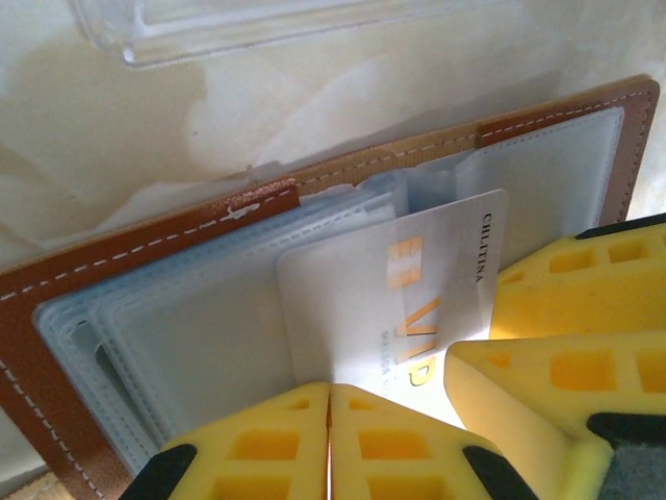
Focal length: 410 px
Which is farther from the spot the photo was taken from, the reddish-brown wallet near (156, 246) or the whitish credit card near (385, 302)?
whitish credit card

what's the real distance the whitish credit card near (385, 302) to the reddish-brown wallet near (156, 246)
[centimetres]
4.7

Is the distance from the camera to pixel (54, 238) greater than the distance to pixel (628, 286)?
no

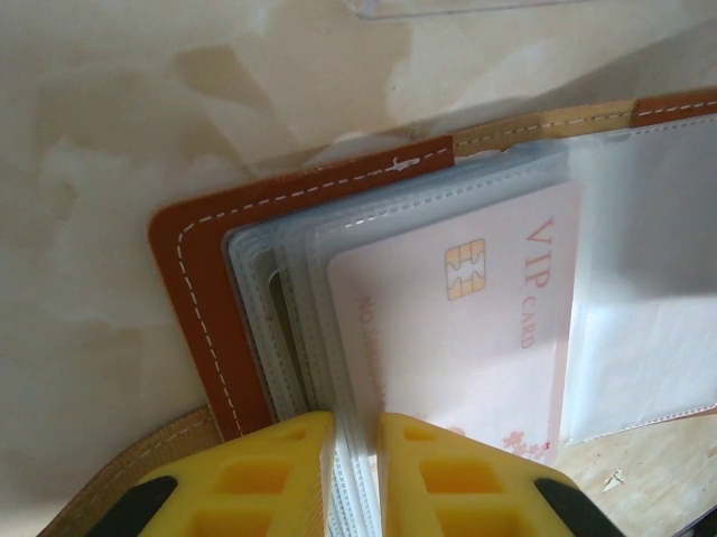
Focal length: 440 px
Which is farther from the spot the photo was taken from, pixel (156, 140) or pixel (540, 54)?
pixel (540, 54)

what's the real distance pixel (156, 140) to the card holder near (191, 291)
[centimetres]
2.4

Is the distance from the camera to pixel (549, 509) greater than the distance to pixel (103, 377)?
no

